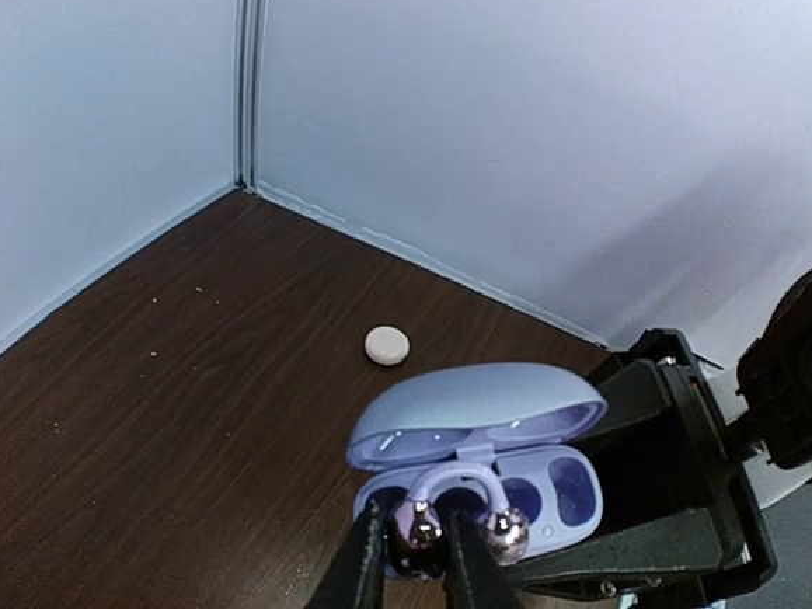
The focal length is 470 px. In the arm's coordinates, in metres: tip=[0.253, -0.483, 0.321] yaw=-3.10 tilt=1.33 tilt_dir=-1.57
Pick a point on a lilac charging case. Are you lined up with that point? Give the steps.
Lilac charging case: at (502, 416)
Where the gripper would land if it went straight down: (415, 532)
Gap right in the picture ≈ 0.015 m
Gap up in the picture ≈ 0.019 m
Picture right, in the arm's axes = (cos(yaw), sin(yaw)) = (cos(-3.10), sin(-3.10)) = (-0.999, -0.042)
Picture up, in the arm's axes = (-sin(yaw), cos(yaw)) = (0.042, -0.999)
Move = gap right × picture right + gap up × picture up = 0.015 × (-0.999, -0.042) + 0.019 × (0.042, -0.999) = (-0.014, -0.020) m
New position = tip + move = (0.253, -0.483) + (-0.014, -0.020) = (0.239, -0.503) m
Distance to move = √((-0.014)² + (-0.020)²) = 0.024 m
Lined up (within 0.02 m)? 0.024 ≥ 0.02, so no
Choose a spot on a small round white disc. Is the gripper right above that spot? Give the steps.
Small round white disc: at (387, 345)
Where the gripper would land if it went straight down: (415, 532)
Gap right in the picture ≈ 0.017 m (as if seen from straight overhead; perspective puts the point's pixel left of the landing spot)
Gap up in the picture ≈ 0.327 m
Picture right, in the arm's axes = (cos(yaw), sin(yaw)) = (cos(-3.10), sin(-3.10)) = (-0.999, -0.042)
Picture up, in the arm's axes = (-sin(yaw), cos(yaw)) = (0.042, -0.999)
Move = gap right × picture right + gap up × picture up = 0.017 × (-0.999, -0.042) + 0.327 × (0.042, -0.999) = (-0.003, -0.327) m
New position = tip + move = (0.253, -0.483) + (-0.003, -0.327) = (0.250, -0.810) m
Distance to move = √((-0.003)² + (-0.327)²) = 0.327 m
Lined up (within 0.02 m)? 0.327 ≥ 0.02, so no
